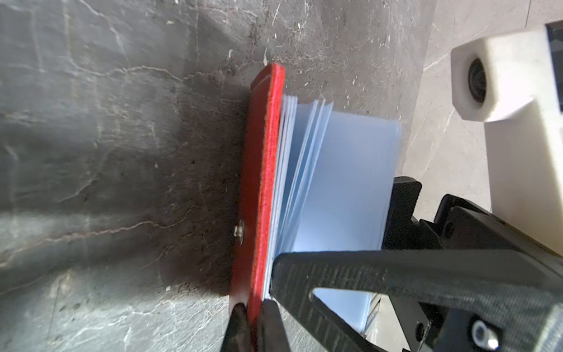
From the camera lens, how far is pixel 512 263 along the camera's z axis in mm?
98

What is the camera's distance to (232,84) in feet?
0.437

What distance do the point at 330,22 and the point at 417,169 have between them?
628 mm

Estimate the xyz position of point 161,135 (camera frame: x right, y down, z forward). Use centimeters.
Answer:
(-4.3, -1.4, 10.5)

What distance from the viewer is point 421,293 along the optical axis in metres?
0.099

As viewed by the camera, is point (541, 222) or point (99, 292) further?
point (541, 222)

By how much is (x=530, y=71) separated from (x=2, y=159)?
6.55 inches

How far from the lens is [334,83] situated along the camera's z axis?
243mm

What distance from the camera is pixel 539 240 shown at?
129 millimetres

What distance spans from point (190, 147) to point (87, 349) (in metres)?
0.072

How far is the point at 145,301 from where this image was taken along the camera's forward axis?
0.380 ft

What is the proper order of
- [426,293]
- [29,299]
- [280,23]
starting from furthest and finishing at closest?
[280,23]
[426,293]
[29,299]

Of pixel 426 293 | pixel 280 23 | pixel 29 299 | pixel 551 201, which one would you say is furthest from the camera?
pixel 280 23

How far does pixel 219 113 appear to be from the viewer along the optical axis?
0.130 metres

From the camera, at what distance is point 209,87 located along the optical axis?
0.396ft

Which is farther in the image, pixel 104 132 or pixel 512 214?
pixel 512 214

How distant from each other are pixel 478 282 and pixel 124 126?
113 millimetres

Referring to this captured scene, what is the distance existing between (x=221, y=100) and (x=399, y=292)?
0.095 meters

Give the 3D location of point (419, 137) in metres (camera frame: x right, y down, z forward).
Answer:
(0.330, -0.092, 0.765)

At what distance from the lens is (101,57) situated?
0.081m

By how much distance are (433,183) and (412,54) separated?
31.5cm

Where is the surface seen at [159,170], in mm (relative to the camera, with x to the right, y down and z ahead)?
(-45, -2, 108)
